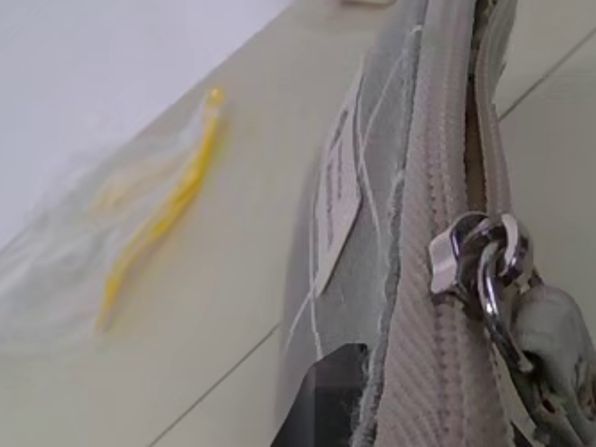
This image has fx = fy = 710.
The range from the camera to the grid pouch near (434, 322) is 6.8cm.
Pixel (561, 387) sits 6.6cm from the camera.
The camera's distance to pixel (0, 388) is greater than its distance to pixel (548, 442) by 29.9cm.
Looking at pixel (394, 378) and pixel (362, 204), the one further back is pixel (362, 204).
The depth of pixel (412, 126) is 9.8cm.
The depth at pixel (133, 219) is 43.5cm.
In the real scene, pixel (412, 126) and the grid pouch near (434, 322) are separated by 3.8cm, point to point.
